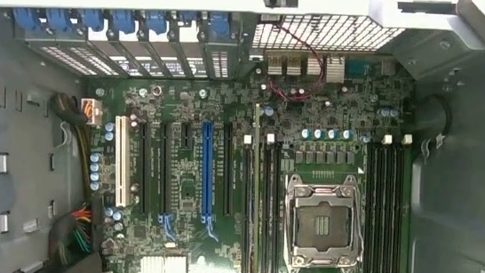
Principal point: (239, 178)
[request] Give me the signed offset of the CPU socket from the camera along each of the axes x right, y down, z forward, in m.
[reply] 0.083, 0.049, 0.351
